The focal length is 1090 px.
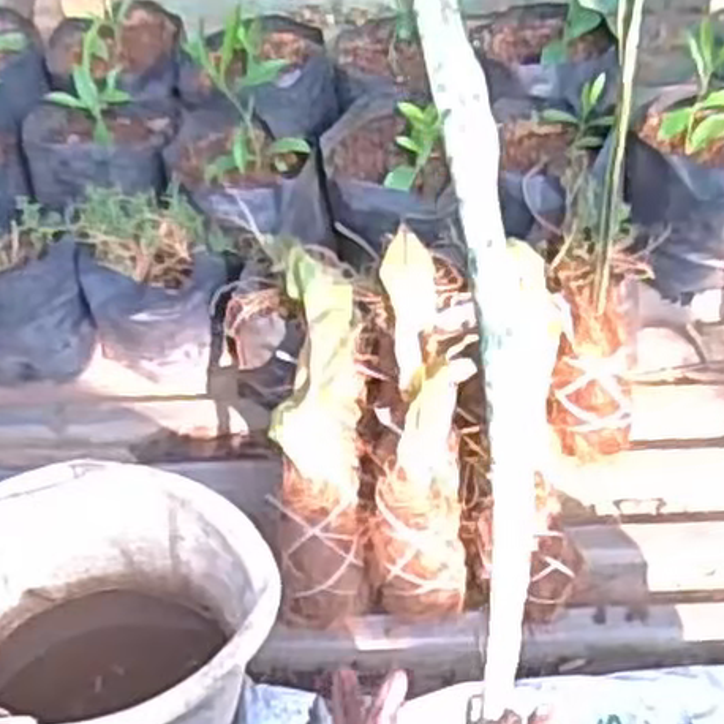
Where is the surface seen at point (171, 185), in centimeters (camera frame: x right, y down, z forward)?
(-16.9, -15.6, 103.1)

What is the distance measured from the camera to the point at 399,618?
84.5cm

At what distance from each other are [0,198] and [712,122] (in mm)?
687

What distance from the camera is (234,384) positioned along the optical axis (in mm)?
1078

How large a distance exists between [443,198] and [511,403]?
61.5 centimetres

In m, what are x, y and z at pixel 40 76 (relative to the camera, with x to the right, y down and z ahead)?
(-0.320, -0.283, 1.180)

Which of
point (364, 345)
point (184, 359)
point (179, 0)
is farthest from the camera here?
point (179, 0)

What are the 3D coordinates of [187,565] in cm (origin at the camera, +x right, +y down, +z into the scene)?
(-12.6, 14.8, 79.7)

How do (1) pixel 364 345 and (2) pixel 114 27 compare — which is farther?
(2) pixel 114 27

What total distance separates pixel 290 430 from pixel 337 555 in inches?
4.05

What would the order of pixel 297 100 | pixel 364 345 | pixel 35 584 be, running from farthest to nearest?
1. pixel 297 100
2. pixel 364 345
3. pixel 35 584

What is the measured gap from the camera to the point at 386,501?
2.721 feet

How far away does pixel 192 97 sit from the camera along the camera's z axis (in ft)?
3.818

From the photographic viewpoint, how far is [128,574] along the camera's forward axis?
822mm

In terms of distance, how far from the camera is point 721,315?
110.2 cm

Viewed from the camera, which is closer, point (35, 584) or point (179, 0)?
point (35, 584)

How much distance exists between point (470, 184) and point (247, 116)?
64.0cm

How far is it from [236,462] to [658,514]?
1.226 ft

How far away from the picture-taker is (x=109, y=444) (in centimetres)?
103.4

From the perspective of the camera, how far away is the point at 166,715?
64.8 cm

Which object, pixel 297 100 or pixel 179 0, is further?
pixel 179 0

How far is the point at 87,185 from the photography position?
107.1cm

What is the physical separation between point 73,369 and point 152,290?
11.9cm
